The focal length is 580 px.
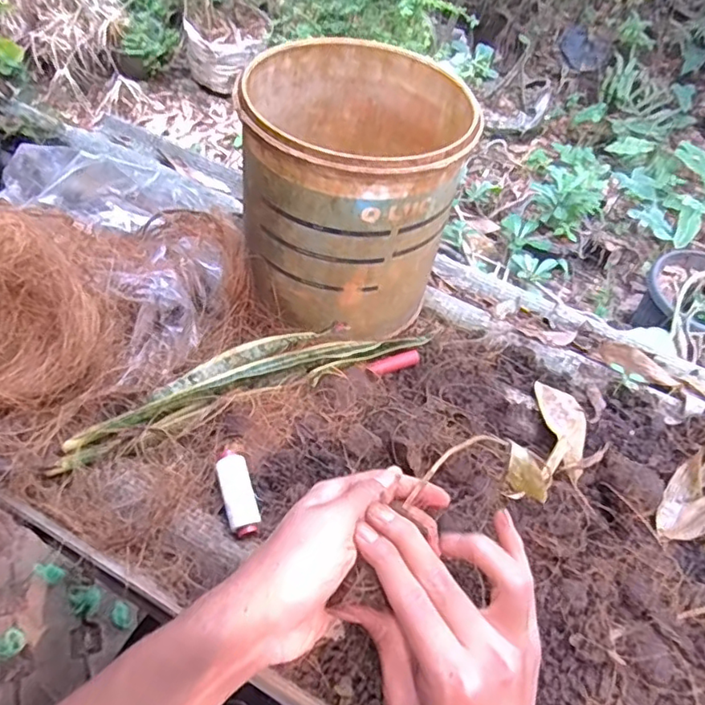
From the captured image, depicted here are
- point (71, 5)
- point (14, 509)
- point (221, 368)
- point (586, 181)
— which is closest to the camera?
point (14, 509)

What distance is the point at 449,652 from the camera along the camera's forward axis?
269 millimetres

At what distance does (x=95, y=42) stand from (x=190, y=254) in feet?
7.21

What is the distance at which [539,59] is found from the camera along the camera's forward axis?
2.54 m

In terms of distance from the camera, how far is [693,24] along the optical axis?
2.28 meters

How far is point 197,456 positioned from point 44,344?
0.445ft

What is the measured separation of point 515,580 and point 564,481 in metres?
0.20

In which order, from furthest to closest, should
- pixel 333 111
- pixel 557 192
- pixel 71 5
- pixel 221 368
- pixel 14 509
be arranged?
pixel 71 5 → pixel 557 192 → pixel 333 111 → pixel 221 368 → pixel 14 509

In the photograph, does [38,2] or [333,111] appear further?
[38,2]

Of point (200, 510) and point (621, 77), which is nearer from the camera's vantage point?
point (200, 510)

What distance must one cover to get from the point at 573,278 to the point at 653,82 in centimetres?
98.2

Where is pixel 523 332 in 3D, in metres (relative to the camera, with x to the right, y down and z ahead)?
(0.163, -0.020, 0.556)

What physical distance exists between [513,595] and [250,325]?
1.002ft

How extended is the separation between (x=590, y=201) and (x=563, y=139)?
0.58 metres

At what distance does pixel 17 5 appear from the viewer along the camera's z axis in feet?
7.05

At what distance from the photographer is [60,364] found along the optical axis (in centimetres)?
40.3

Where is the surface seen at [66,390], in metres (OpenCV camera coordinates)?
(-0.199, 0.026, 0.404)

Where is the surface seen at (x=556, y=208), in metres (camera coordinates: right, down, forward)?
(0.648, -0.457, 1.844)

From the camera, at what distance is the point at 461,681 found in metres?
0.26

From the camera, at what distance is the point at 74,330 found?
40.2 cm

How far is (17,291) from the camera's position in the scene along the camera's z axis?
392 millimetres

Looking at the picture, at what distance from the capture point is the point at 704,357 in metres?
1.71

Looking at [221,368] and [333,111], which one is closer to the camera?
[221,368]
